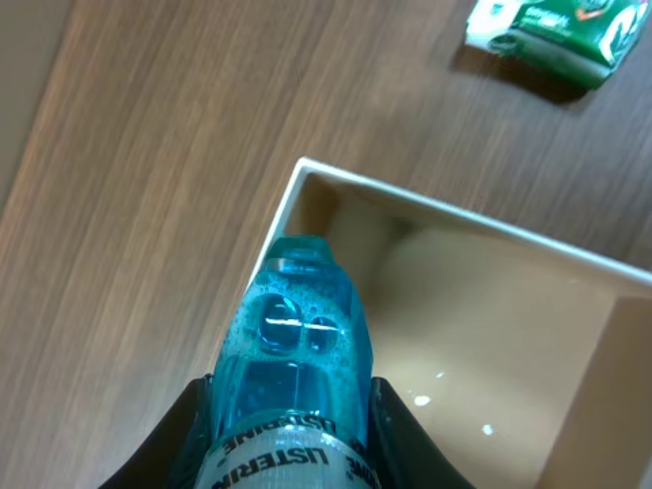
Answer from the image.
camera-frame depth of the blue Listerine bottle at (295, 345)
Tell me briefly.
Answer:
3.4 inches from the camera.
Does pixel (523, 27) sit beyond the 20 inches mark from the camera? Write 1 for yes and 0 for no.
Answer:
0
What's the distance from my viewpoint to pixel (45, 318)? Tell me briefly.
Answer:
14.4 inches or so.
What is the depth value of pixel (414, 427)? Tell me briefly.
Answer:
2.8 inches or so.
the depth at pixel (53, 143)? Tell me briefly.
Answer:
Roughly 14.7 inches.
